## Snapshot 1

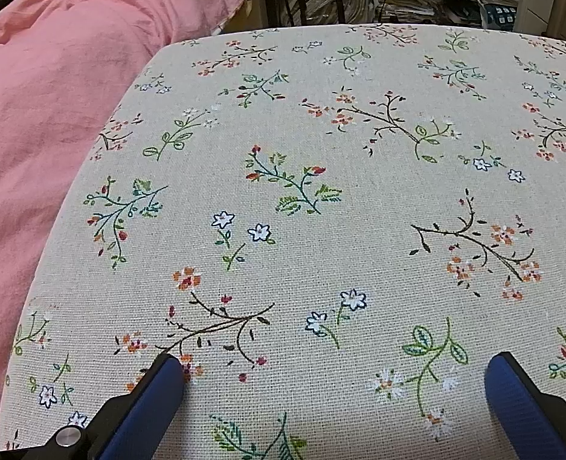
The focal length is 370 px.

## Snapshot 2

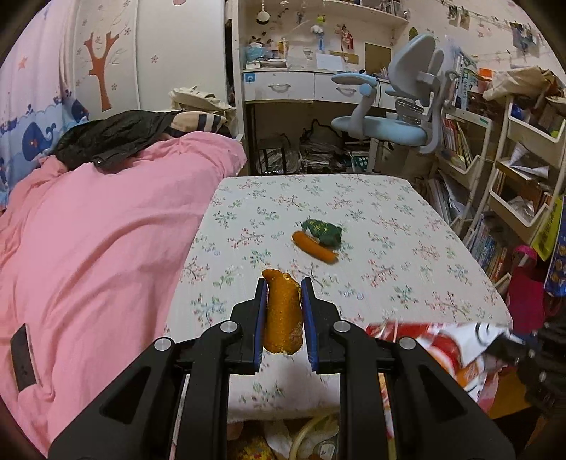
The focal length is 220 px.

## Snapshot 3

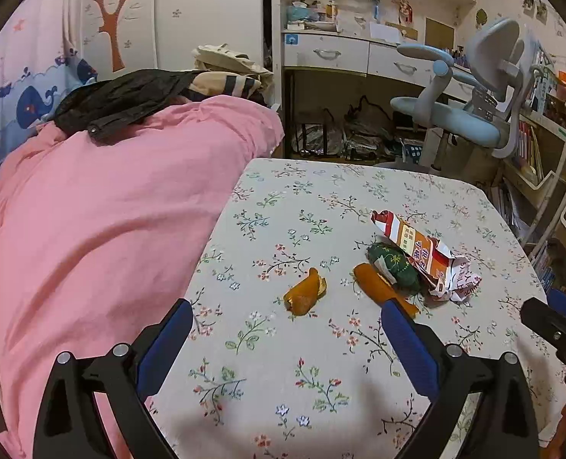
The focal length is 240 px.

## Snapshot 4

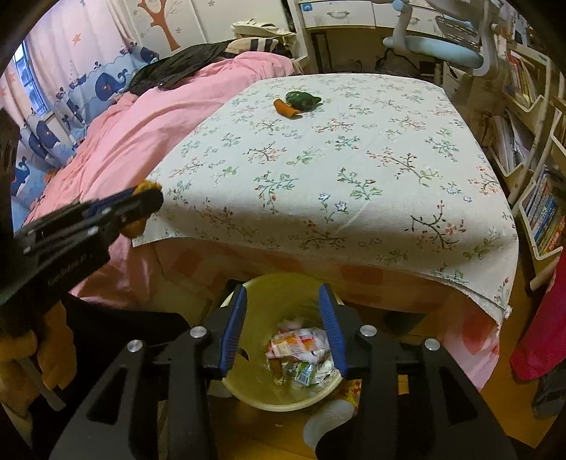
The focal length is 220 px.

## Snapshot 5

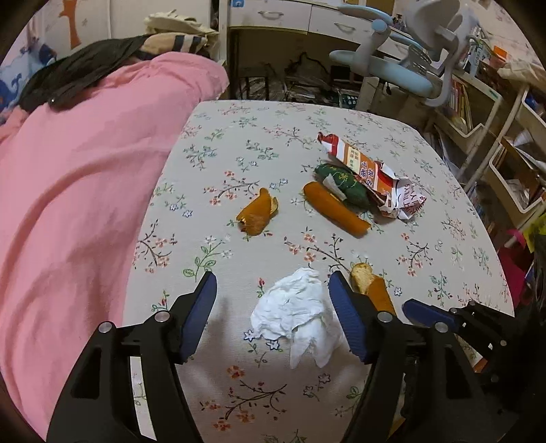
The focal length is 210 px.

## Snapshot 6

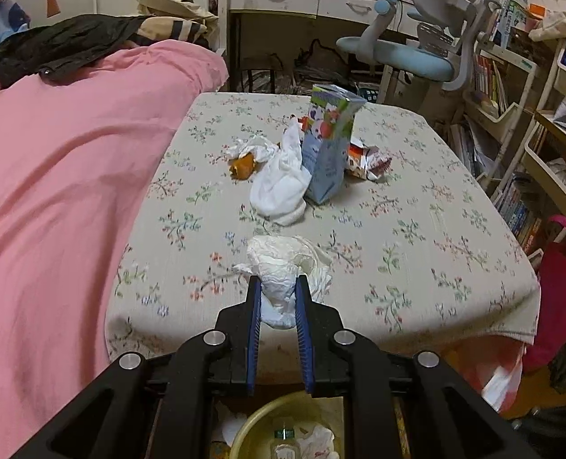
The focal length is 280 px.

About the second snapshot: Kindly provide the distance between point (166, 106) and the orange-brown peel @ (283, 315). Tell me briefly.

Somewhere around 141.0cm.

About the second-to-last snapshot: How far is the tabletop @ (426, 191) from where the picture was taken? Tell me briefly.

26.1cm from the camera.

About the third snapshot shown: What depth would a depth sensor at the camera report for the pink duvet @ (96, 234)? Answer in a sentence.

The pink duvet @ (96, 234) sits about 18.4cm away.

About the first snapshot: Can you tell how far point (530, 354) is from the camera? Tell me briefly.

About 10.2cm from the camera.

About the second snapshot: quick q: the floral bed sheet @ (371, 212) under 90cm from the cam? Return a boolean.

true

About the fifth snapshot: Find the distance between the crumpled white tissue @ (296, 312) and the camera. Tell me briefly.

Around 13.9cm.

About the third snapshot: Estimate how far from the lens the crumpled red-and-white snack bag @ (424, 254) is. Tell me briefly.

21.9cm.

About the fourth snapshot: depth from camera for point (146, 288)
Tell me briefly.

32.0cm or so.

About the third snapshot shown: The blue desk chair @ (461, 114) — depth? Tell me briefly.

About 49.6cm from the camera.

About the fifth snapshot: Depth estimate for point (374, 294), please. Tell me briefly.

Looks like 14.2cm.

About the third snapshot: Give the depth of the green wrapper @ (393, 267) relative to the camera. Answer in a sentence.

Its depth is about 20.9cm.

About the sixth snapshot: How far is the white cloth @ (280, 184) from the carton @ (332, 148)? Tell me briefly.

approx 6.6cm

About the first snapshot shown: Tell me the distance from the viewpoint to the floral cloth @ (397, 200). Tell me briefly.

About 15.1cm from the camera.

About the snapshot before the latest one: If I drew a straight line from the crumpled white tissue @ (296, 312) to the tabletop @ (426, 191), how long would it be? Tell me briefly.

About 27.7cm apart.

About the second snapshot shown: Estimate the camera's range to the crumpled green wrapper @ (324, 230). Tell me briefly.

Roughly 33.0cm.

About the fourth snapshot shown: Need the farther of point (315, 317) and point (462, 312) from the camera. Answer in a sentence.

Point (315, 317) is the more distant one.

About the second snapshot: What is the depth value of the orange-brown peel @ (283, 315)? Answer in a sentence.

It's roughly 10.5cm from the lens.

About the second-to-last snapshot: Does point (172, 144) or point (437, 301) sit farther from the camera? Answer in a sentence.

Point (172, 144) is deeper.

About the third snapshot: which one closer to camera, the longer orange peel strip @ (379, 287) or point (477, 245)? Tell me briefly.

The longer orange peel strip @ (379, 287), I think.

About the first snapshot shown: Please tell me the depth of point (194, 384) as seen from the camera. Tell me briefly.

11.3cm from the camera.

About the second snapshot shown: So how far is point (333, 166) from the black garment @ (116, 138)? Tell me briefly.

146.9cm or so.

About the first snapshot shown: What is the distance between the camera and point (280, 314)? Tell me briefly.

12.5cm.

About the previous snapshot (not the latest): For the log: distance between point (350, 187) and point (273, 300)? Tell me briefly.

Estimated: 13.5cm.

